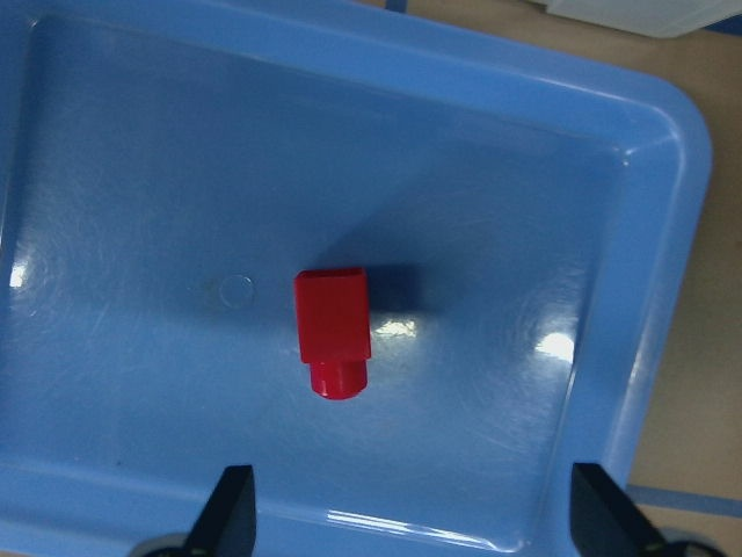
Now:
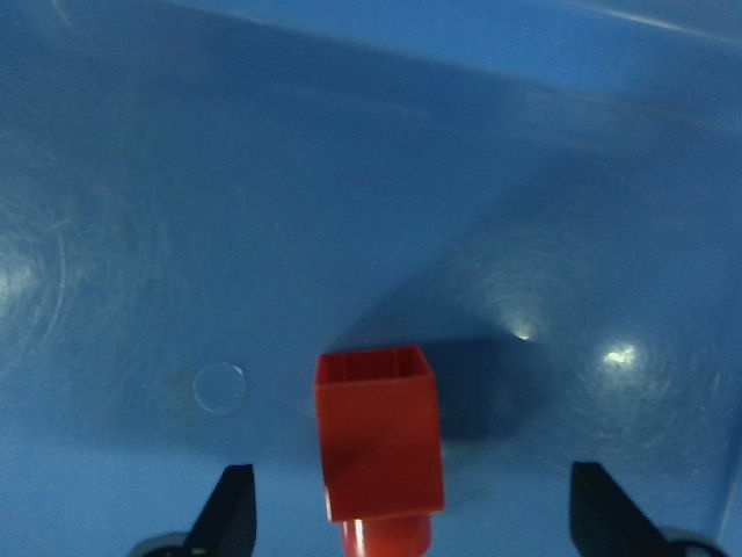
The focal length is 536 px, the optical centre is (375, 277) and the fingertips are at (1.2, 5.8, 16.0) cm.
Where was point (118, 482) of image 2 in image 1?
[170, 349]
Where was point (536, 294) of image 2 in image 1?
[445, 236]
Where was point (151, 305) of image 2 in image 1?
[194, 237]
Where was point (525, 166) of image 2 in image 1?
[442, 154]
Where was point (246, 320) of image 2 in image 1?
[254, 248]
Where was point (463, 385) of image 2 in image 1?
[394, 294]
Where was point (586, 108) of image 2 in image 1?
[487, 120]
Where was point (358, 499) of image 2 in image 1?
[318, 349]
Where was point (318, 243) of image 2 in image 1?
[301, 200]
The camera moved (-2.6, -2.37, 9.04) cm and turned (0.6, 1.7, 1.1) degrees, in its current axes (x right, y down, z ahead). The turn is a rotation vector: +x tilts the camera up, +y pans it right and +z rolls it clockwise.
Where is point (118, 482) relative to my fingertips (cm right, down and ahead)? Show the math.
Same point in image 1: (170, 349)
Lens distortion: small
Corrected for the turn = (170, 349) rotated by (-0.6, -1.7, -1.1) degrees = (153, 360)
Disparity in y = 360 - 482 = -122 px
Pixels from centre = 360 - 277 = 83 px
Depth = (focal length * move down - pixels from centre * move ahead) / disparity = (536 * (-2.37) - 83 * 9.04) / (-122) = (-1270.32 - 750.32) / (-122) = -2020.64 / (-122) = 16.6 cm
Right of the camera = (x - centre x) * depth / focal length = (118 - 375) * 16.6 / 536 = -8.0 cm
Down from the camera = (y - centre y) * depth / focal length = (482 - 277) * 16.6 / 536 = 6.3 cm
Offset = (right, down, depth) - fingertips = (-8.0, 6.3, 16.6) - (1.2, 5.8, 16.0) = (-9.2, 0.5, 0.6) cm
Would the fingertips close on that exact spot? no
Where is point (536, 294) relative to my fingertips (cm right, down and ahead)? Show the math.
Same point in image 1: (445, 236)
Lens distortion: small
Corrected for the turn = (445, 236) rotated by (-0.6, -1.7, -1.1) degrees = (428, 241)
Disparity in x = 428 - 536 = -108 px
Pixels from centre = 428 - 375 = 53 px
Depth = (focal length * move right - pixels from centre * move ahead) / disparity = (536 * (-2.6) - 53 * 9.04) / (-108) = (-1393.6 - 479.12) / (-108) = -1872.72 / (-108) = 17.3 cm
Right of the camera = (x - centre x) * depth / focal length = (536 - 375) * 17.3 / 536 = 5.2 cm
Down from the camera = (y - centre y) * depth / focal length = (294 - 277) * 17.3 / 536 = 0.5 cm
Offset = (right, down, depth) - fingertips = (5.2, 0.5, 17.3) - (1.2, 5.8, 16.0) = (4.0, -5.3, 1.3) cm
Would the fingertips close on that exact spot? no
